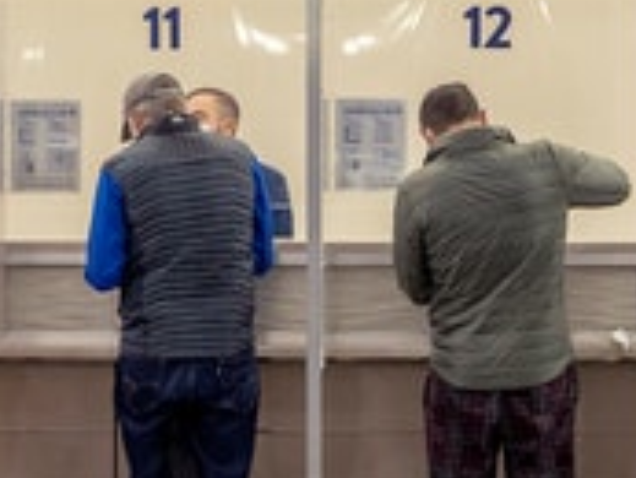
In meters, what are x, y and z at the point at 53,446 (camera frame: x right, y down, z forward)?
(-0.71, 0.56, 4.81)

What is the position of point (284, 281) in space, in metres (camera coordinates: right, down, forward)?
(-0.09, 0.11, 4.81)

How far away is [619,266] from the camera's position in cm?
477

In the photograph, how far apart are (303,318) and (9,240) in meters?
0.87

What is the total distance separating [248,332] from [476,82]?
1.45 metres

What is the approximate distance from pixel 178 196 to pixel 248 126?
1.25 m

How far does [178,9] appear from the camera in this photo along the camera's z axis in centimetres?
531

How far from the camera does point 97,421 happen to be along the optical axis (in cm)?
480

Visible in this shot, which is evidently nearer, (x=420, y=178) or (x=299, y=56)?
(x=420, y=178)

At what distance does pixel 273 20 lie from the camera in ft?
17.7

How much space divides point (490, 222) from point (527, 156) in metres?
0.20

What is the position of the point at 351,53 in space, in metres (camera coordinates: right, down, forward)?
(0.10, -0.56, 5.26)

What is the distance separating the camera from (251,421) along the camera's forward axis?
4463mm

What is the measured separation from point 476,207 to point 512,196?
0.31ft

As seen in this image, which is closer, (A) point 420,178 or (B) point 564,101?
(A) point 420,178

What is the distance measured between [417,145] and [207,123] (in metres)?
0.74

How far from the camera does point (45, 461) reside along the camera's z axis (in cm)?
482

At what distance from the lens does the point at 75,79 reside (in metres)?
5.22

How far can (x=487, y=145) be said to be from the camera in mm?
4268

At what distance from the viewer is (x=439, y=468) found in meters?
4.34
